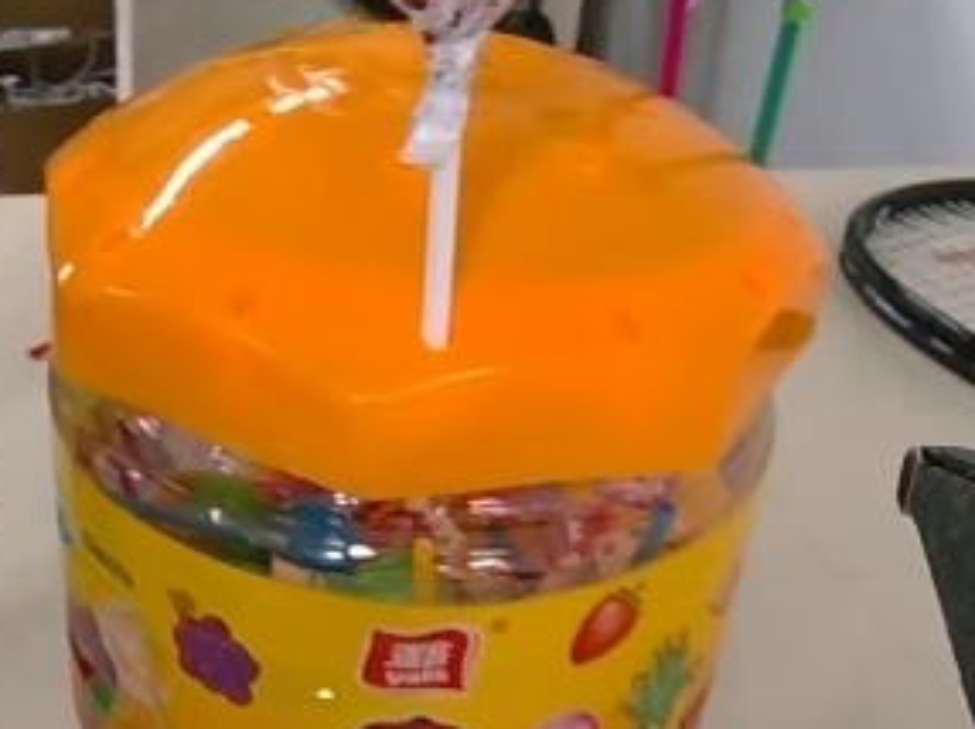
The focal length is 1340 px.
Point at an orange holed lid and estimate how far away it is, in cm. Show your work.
Position in the image: (233, 212)
Endpoints: (52, 260), (823, 260)
Size in pixels = 823 - 52 = 771 px
True size ≈ 13.6 cm
Distance = focal length × true size / size in pixels = 1340 × 13.6 / 771 = 23.6 cm
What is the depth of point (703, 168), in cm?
23.9
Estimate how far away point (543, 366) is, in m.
0.202
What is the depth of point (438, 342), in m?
0.199
